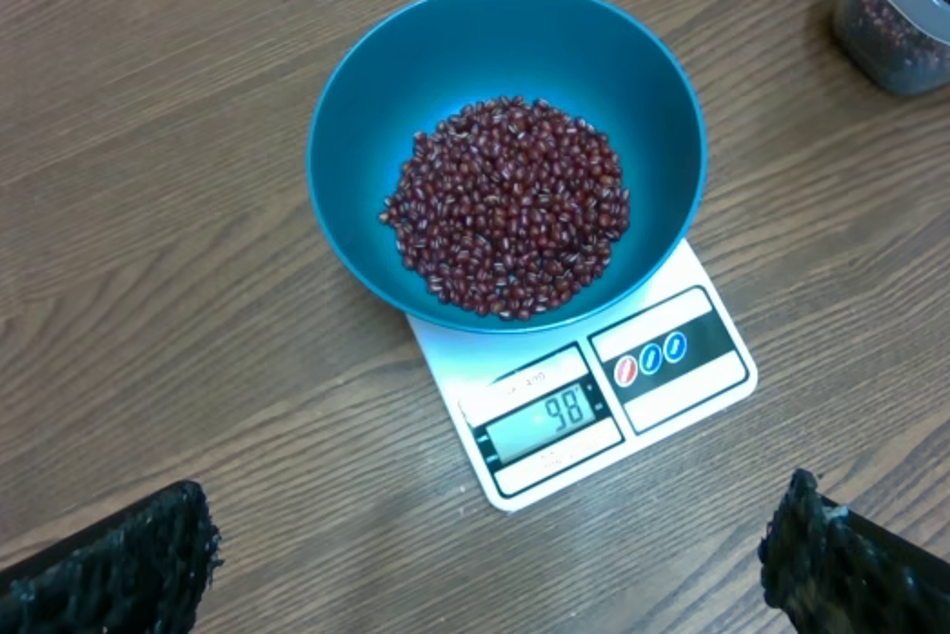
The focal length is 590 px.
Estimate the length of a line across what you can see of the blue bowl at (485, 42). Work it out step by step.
Real size ≈ 16.6 cm
Edge pixels: (307, 157), (707, 157)
Size in the image = 707 - 307 = 400 px
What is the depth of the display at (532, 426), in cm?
29.5
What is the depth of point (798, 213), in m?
0.34
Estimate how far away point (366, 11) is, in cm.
39.6
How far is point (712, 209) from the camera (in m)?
0.34
